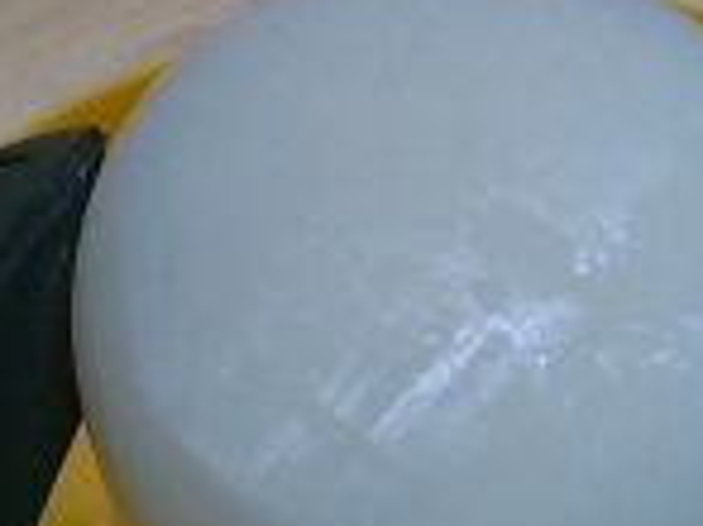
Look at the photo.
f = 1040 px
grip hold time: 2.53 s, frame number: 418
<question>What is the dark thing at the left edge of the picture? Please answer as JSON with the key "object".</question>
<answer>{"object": "gripper finger"}</answer>
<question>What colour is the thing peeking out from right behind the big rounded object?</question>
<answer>It is yellow.</answer>
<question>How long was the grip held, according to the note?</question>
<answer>2.53 s</answer>
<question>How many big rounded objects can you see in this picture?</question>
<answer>Just one</answer>
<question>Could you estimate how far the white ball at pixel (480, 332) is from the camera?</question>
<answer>About 7.5 cm</answer>
